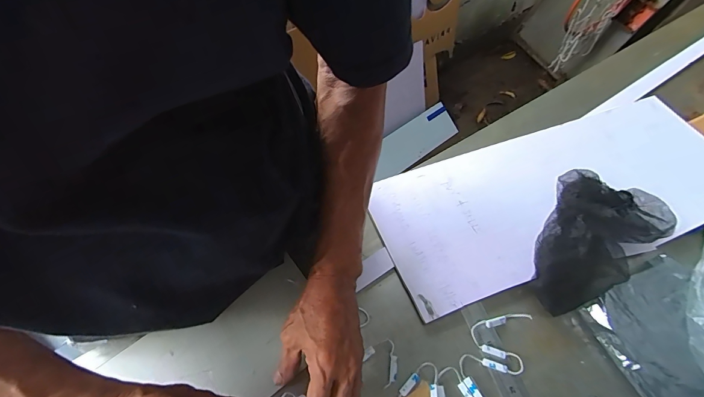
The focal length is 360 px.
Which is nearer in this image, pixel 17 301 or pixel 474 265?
pixel 17 301

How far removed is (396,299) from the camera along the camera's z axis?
0.451 m

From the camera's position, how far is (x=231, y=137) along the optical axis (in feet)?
0.838

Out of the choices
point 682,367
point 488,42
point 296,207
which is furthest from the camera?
point 488,42

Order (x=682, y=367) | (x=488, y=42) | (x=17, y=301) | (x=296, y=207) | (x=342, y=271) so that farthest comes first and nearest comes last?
(x=488, y=42)
(x=682, y=367)
(x=342, y=271)
(x=296, y=207)
(x=17, y=301)

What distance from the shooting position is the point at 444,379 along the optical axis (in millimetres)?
404

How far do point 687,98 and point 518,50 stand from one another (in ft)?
4.225

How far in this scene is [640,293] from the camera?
1.474 ft

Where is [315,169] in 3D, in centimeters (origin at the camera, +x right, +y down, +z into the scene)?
(-3.6, -2.8, 35.3)

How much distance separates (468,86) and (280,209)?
1.607 meters

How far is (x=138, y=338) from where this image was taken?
40.7 centimetres

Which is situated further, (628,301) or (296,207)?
(628,301)

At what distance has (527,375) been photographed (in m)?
0.415

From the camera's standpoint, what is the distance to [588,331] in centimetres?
43.7

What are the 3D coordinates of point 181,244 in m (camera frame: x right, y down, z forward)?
(-0.120, 0.032, 0.250)

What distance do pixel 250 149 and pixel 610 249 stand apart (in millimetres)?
456

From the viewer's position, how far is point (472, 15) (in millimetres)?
1488

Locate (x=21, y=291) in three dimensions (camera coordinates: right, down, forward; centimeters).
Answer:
(-20.5, 5.7, 21.8)

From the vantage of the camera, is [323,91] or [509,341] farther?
[509,341]

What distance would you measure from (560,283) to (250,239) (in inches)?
14.58

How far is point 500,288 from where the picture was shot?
1.479ft

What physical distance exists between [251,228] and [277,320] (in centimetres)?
17.7

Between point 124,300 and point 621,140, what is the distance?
2.470ft
